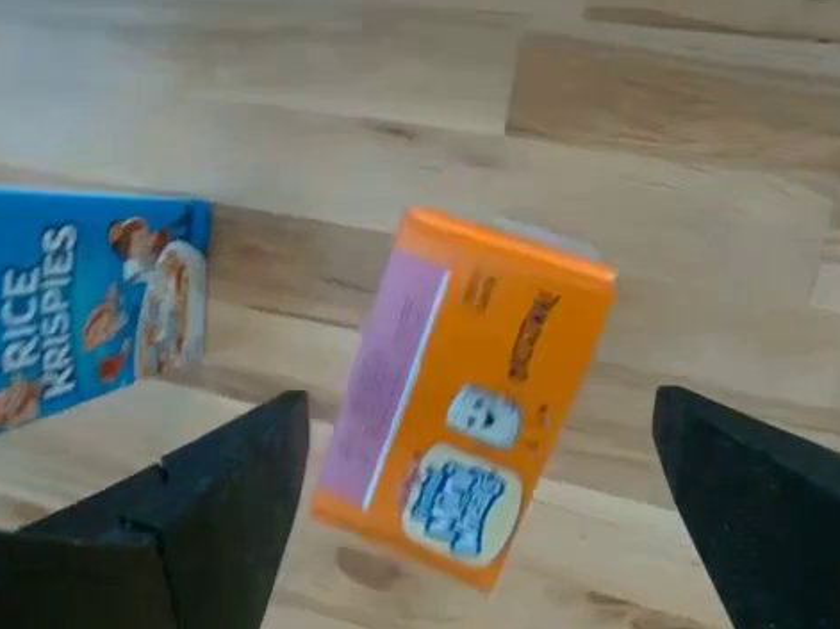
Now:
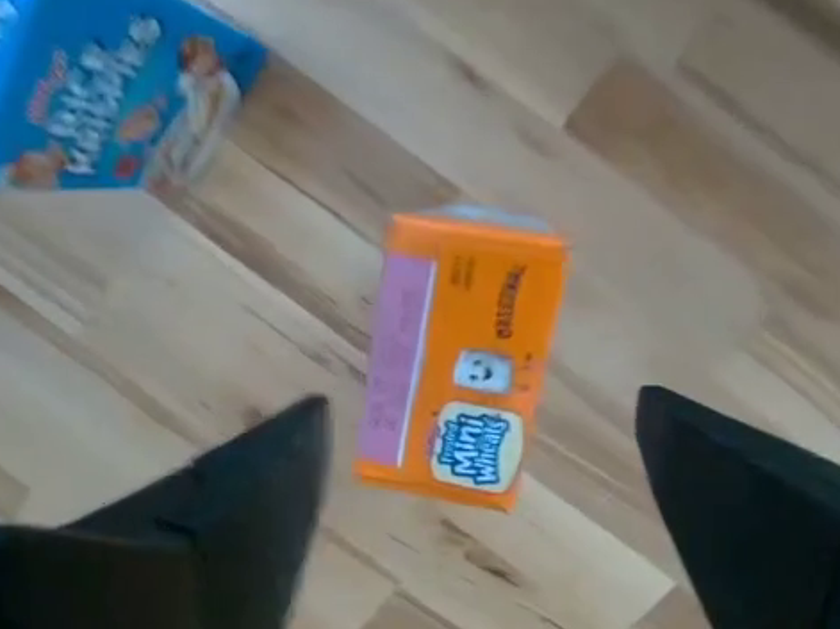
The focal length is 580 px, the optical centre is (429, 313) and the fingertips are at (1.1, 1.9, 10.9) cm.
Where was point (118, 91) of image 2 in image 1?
[60, 303]
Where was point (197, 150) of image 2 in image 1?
[182, 323]
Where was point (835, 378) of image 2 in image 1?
out of view
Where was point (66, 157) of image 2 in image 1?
[38, 385]
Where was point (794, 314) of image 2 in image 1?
out of view
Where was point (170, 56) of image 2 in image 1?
[104, 250]
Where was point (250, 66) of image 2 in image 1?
[197, 225]
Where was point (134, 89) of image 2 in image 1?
[78, 295]
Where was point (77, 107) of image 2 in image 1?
[22, 335]
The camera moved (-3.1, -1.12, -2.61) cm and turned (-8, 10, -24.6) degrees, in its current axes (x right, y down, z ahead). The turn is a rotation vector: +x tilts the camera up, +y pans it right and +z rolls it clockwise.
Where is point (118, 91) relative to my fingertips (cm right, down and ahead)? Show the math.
Match in image 1: (60, 303)
Lens distortion: small
With the camera's turn undone = (60, 303) rotated by (8, -10, 24.6) degrees = (-50, 11)
Shift in x = -50 − 118 = -168 px
Pixels from centre = -50 − 429 = -479 px
Depth = (focal length × move right − pixels from centre × move ahead) ÷ shift = (580 × (-3.1) − (-479) × (-2.61)) ÷ (-168) = (-1798 − 1250.19) ÷ (-168) = -3048.19 ÷ (-168) = 18.1 cm
Right of the camera ≈ -9.8 cm
Down from the camera ≈ -7.1 cm
From the fingertips = (right, down, depth) − fingertips = (-9.8, -7.1, 18.1) − (1.1, 1.9, 10.9) = (-10.9, -9.0, 7.2) cm
Between the fingers? no
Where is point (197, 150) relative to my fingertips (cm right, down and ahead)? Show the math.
Match in image 1: (182, 323)
Lens distortion: small
With the camera's turn undone = (182, 323) rotated by (8, -10, 24.6) degrees = (87, 101)
Shift in x = 87 − 197 = -110 px
Pixels from centre = 87 − 429 = -342 px
Depth = (focal length × move right − pixels from centre × move ahead) ÷ shift = (580 × (-3.1) − (-342) × (-2.61)) ÷ (-110) = (-1798 − 892.62) ÷ (-110) = -2690.62 ÷ (-110) = 24.5 cm
Right of the camera ≈ -9.9 cm
Down from the camera ≈ -7.0 cm
From the fingertips = (right, down, depth) − fingertips = (-9.9, -7.0, 24.5) − (1.1, 1.9, 10.9) = (-11.0, -8.9, 13.6) cm
Between the fingers? no
